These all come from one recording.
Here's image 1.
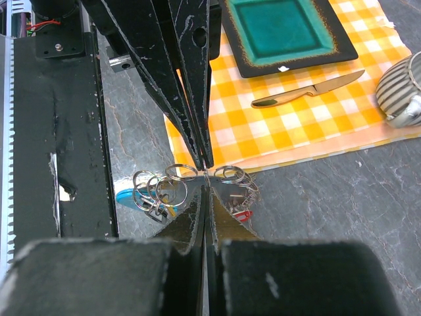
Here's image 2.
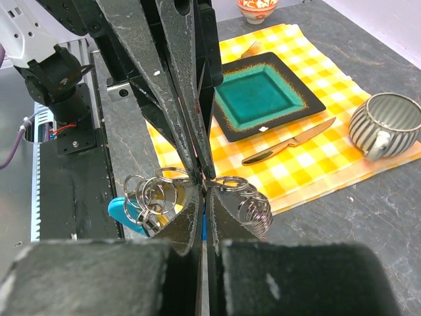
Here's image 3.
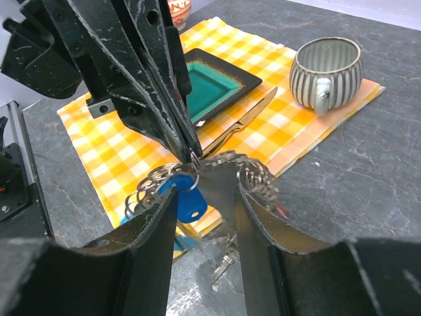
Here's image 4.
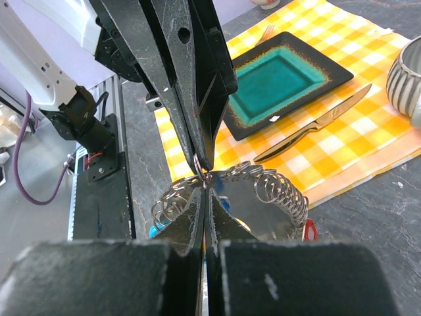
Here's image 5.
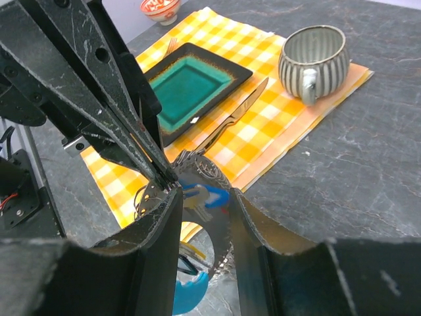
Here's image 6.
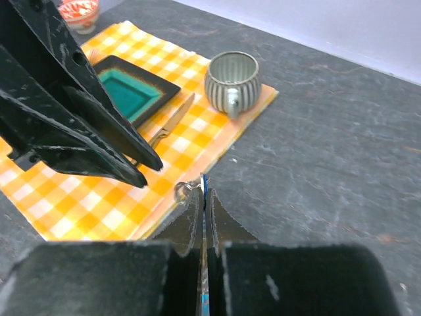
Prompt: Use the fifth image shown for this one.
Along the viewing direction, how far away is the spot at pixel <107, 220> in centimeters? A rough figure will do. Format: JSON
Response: {"estimate_cm": 40}

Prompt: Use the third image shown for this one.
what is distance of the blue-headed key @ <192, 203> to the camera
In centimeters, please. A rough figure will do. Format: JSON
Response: {"estimate_cm": 17}

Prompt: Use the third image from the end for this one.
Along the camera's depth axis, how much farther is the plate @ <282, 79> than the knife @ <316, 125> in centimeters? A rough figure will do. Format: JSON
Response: {"estimate_cm": 8}

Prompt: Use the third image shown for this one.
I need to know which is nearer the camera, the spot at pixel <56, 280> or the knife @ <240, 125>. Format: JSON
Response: {"estimate": "spot at pixel <56, 280>"}

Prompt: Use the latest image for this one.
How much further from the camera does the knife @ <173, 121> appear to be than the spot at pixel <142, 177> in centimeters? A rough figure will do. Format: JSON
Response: {"estimate_cm": 31}

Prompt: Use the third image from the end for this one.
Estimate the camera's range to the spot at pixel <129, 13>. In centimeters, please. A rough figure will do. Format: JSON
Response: {"estimate_cm": 15}

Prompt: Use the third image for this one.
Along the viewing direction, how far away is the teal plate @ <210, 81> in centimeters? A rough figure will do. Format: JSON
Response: {"estimate_cm": 49}

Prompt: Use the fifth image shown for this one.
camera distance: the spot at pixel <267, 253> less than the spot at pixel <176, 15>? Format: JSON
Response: {"estimate": true}

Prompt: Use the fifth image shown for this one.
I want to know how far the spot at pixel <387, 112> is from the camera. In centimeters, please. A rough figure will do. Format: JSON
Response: {"estimate_cm": 36}

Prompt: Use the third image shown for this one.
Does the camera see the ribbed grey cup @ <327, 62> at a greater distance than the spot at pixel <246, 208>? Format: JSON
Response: {"estimate": true}

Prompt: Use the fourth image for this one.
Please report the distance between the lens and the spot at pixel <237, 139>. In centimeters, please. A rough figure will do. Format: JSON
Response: {"estimate_cm": 40}

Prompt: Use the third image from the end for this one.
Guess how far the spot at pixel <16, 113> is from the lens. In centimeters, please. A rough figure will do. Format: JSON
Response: {"estimate_cm": 73}

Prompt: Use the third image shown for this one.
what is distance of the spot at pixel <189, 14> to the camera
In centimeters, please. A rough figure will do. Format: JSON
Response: {"estimate_cm": 67}

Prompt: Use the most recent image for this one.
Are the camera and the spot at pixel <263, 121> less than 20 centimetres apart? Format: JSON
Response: {"estimate": false}

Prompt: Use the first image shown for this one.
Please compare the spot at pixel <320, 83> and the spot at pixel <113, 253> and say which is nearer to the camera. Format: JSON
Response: {"estimate": "spot at pixel <113, 253>"}

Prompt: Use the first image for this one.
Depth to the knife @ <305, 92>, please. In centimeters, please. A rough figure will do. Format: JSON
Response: {"estimate_cm": 41}

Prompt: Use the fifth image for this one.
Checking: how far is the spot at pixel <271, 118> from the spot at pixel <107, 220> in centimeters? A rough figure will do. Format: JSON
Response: {"estimate_cm": 30}

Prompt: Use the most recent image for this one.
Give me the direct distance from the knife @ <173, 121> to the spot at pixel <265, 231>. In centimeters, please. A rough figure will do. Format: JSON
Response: {"estimate_cm": 25}

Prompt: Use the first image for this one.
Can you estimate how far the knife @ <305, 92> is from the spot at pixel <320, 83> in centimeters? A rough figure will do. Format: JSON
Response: {"estimate_cm": 3}

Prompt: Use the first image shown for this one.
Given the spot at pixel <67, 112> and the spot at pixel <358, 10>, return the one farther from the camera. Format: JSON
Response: {"estimate": "spot at pixel <358, 10>"}

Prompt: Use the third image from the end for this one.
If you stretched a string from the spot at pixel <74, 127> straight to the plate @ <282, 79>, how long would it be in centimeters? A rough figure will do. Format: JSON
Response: {"estimate_cm": 40}

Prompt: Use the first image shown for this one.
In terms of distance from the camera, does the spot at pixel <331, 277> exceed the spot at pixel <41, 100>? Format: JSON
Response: {"estimate": false}

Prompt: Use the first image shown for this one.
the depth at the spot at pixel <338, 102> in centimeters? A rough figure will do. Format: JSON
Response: {"estimate_cm": 40}

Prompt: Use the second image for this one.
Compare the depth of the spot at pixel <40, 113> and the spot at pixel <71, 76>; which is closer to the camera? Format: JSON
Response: {"estimate": "spot at pixel <71, 76>"}

